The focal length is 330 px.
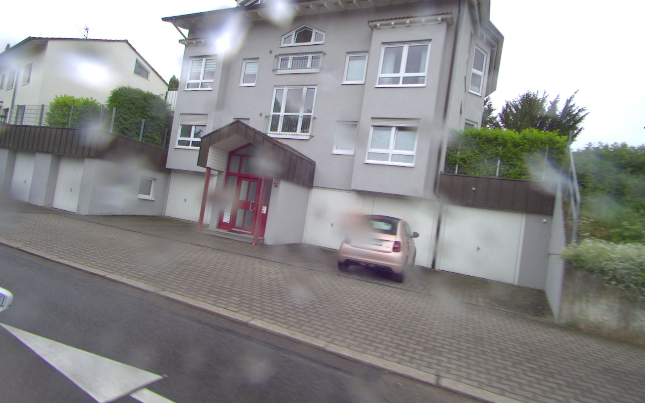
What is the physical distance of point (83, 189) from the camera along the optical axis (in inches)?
538

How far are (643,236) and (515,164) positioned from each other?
223 inches

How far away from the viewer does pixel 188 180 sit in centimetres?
1666

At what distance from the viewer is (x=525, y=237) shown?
1062 cm

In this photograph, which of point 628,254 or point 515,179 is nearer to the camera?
point 628,254

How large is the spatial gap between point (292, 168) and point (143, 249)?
5.72 meters

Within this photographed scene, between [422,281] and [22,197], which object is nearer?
[422,281]

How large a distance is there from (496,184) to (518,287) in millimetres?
3205

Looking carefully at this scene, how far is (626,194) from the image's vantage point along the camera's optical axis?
7273 millimetres

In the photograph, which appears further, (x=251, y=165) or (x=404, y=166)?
(x=251, y=165)

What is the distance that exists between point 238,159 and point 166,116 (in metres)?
6.61

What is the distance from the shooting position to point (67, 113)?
1522 centimetres

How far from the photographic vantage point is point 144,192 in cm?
1734

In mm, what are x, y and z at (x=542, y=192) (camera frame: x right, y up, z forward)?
(6858, 527, 10409)

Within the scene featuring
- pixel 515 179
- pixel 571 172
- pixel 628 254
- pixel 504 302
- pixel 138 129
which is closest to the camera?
pixel 628 254

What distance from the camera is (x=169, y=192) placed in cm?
1707

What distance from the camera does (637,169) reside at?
7533 mm

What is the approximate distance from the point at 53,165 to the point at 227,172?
28.6ft

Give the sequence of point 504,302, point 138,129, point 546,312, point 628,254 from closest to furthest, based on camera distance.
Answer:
1. point 628,254
2. point 546,312
3. point 504,302
4. point 138,129

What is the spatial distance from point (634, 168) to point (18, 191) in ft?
78.1

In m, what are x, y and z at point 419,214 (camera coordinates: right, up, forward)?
(3.46, -0.14, 12.07)

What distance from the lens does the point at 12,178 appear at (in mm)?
16595

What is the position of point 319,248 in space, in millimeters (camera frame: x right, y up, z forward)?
(-160, -1428, 13019)
